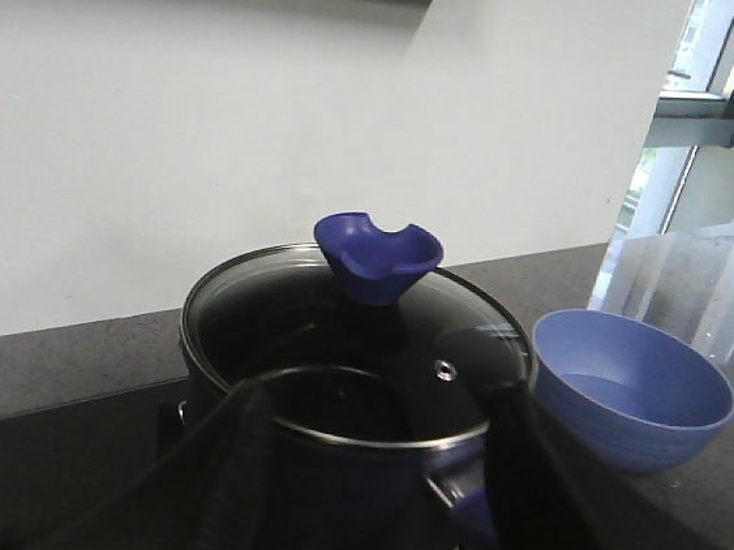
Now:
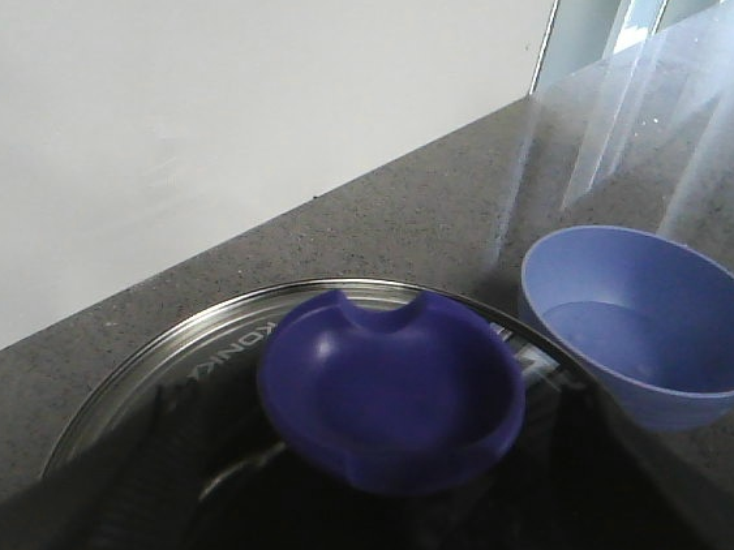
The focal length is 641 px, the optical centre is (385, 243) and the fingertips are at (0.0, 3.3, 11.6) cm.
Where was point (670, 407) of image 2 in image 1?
[630, 431]
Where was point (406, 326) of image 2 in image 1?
[395, 236]
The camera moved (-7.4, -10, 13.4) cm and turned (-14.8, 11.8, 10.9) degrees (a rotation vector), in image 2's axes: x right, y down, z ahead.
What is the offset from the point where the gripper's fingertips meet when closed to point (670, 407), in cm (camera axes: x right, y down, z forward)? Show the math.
Same point in image 1: (630, 431)
Lens distortion: small
With the camera's turn undone = (630, 431) rotated by (14.8, -11.8, -10.9) degrees = (496, 222)
Parallax in y = 222 - 407 = -185 px
Pixels from centre = 222 - 243 = -21 px
Depth = (focal length * move down - pixels from centre * move ahead) / parallax = (641 * (-10) - (-21) * 13.4) / (-185) = (-6410 - (-281.4)) / (-185) = -6128.6 / (-185) = 33.1 cm
Right of the camera ≈ 14.6 cm
Down from the camera ≈ 8.3 cm
Offset = (right, down, depth) - fingertips = (14.6, 8.3, 33.1) - (0.0, 3.3, 11.6) = (14.6, 5.0, 21.5) cm
Between the fingers? no
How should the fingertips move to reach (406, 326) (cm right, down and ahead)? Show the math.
Same point in image 1: (395, 236)
Lens distortion: small
With the camera's turn undone = (395, 236) rotated by (14.8, -11.8, -10.9) degrees = (241, 76)
Parallax in y = 76 - 326 = -250 px
Pixels from centre = 76 - 243 = -167 px
Depth = (focal length * move down - pixels from centre * move ahead) / parallax = (641 * (-10) - (-167) * 13.4) / (-250) = (-6410 - (-2237.8)) / (-250) = -4172.2 / (-250) = 16.7 cm
Right of the camera = (x - centre x) * depth / focal length = (406 - 385) * 16.7 / 641 = 0.5 cm
Down from the camera = (y - centre y) * depth / focal length = (326 - 243) * 16.7 / 641 = 2.2 cm
Offset = (right, down, depth) - fingertips = (0.5, 2.2, 16.7) - (0.0, 3.3, 11.6) = (0.5, -1.1, 5.1) cm
Between the fingers? no
